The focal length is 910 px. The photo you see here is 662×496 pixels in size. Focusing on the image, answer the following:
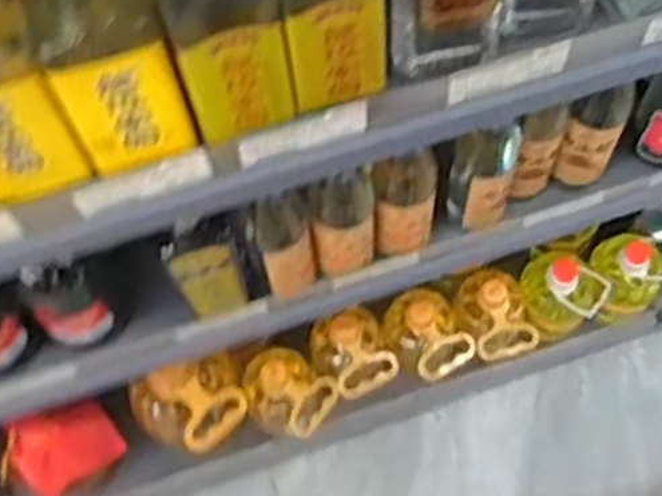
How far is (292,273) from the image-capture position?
919 mm

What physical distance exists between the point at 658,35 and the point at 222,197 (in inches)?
14.25

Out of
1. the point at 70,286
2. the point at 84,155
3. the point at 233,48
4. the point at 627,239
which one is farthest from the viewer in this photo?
the point at 627,239

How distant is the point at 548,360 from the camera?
4.617 feet

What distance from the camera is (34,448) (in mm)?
1108

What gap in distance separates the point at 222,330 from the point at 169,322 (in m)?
0.055

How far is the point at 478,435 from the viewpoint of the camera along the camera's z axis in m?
1.440

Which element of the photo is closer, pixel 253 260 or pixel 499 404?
pixel 253 260

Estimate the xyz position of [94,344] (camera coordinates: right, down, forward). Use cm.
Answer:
(-23.4, 9.5, 92.6)

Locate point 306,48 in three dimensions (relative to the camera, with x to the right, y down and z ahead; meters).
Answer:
(-0.015, -0.130, 0.591)

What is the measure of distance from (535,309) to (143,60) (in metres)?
0.820

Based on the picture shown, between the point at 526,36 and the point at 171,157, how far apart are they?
29.3 cm

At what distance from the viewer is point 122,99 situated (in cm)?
57.8

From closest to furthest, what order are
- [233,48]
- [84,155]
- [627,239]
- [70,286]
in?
1. [233,48]
2. [84,155]
3. [70,286]
4. [627,239]

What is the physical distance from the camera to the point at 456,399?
4.706 feet

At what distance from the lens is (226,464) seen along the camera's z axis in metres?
1.290

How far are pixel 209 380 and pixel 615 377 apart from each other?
2.301ft

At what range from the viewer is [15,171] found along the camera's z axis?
2.004ft

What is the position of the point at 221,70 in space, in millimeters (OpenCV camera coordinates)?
(-69, -113, 579)

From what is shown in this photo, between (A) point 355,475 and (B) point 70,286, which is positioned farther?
(A) point 355,475

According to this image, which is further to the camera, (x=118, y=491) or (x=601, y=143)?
(x=118, y=491)

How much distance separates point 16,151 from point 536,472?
1045mm

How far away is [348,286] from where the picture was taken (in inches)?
37.65
